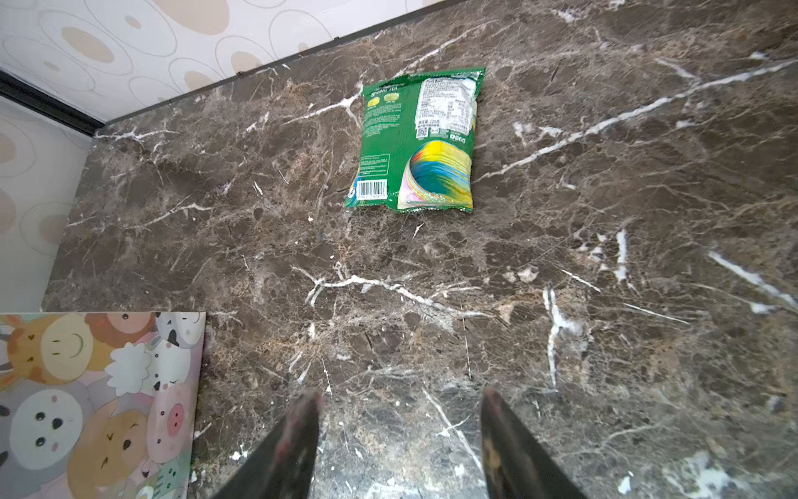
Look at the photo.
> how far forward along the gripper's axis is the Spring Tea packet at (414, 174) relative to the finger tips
205 millimetres.
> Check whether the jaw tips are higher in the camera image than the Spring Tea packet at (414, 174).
No.
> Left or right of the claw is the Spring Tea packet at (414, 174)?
Right.
